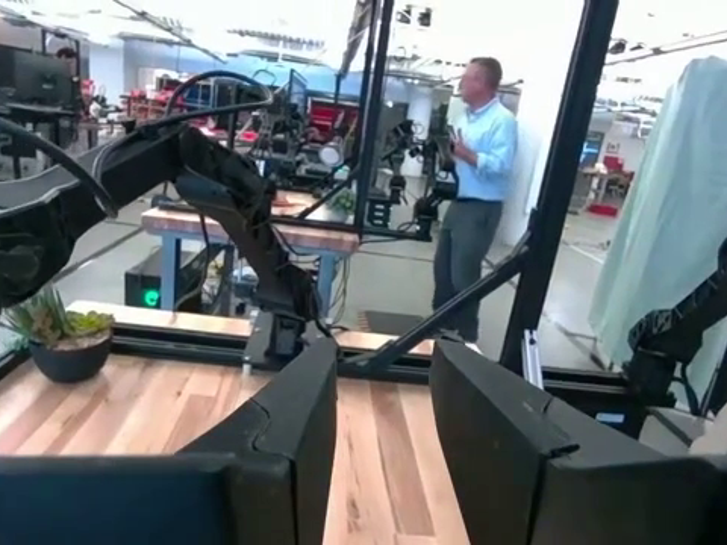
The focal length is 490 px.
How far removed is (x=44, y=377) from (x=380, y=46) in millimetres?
1678

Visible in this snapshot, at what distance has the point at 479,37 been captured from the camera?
169.38 inches

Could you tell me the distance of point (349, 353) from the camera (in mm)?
814

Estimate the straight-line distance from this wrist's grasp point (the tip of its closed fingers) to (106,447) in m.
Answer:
0.55

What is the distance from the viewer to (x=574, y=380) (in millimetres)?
841

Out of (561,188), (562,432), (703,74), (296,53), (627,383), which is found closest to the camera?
(562,432)

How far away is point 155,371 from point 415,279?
3.48 m

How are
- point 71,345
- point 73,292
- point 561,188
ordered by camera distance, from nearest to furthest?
point 71,345 < point 561,188 < point 73,292

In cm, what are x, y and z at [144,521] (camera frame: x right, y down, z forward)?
(-1.6, 1.8, 3.5)

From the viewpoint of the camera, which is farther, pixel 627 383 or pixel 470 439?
pixel 627 383

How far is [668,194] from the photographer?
2699mm

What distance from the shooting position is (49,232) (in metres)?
0.29

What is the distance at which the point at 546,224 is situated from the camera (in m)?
0.72

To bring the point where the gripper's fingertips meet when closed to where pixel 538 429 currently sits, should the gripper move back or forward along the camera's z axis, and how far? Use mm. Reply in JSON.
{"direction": "back", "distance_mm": 43}

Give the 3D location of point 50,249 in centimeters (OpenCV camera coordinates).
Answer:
(-19.0, -1.4, 29.0)

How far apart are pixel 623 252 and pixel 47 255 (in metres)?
3.43

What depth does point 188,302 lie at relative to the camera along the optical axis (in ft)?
6.93

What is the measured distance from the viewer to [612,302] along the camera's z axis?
10.523 feet

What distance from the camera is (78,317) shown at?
26.06 inches

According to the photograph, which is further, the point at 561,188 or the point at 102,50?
the point at 102,50

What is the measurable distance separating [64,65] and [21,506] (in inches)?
239.06

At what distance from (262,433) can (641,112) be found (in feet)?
18.66

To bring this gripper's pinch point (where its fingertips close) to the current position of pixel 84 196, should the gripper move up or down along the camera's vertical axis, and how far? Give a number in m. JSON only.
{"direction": "up", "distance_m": 0.072}

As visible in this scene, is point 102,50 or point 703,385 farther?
point 102,50

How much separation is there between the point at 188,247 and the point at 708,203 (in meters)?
2.62

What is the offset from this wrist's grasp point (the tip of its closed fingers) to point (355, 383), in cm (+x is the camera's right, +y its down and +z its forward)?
(-2.0, 15.5, 65.9)

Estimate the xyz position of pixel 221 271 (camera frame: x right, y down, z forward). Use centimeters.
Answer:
(-82.7, -0.4, 283.5)
